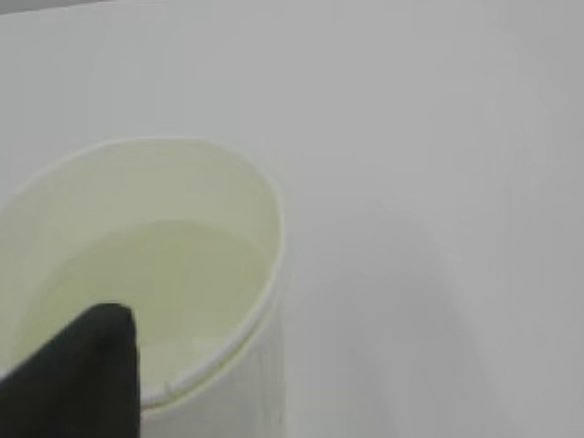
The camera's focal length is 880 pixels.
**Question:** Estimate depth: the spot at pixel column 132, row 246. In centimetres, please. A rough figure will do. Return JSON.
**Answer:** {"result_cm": 22}

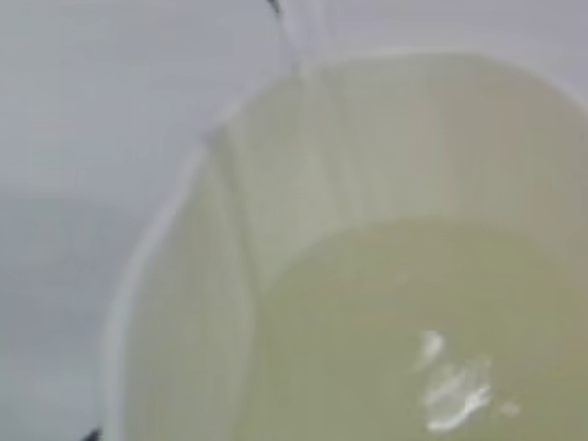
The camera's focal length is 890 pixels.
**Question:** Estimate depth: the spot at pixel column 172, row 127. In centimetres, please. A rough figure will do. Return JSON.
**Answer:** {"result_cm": 35}

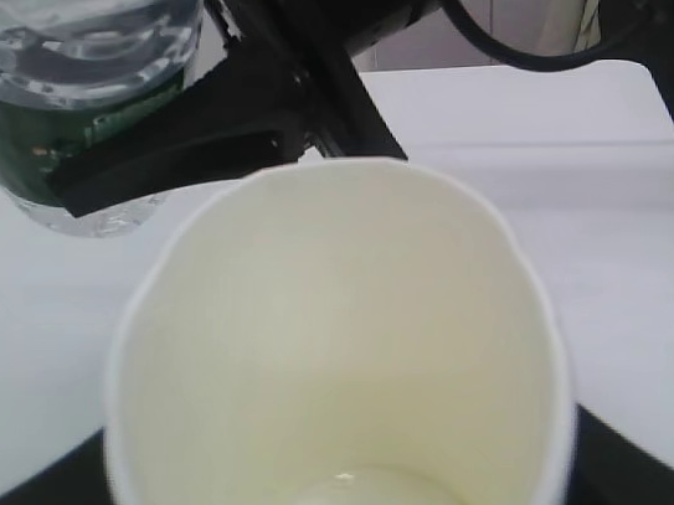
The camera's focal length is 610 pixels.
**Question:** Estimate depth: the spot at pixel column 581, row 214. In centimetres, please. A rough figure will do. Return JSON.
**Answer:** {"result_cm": 35}

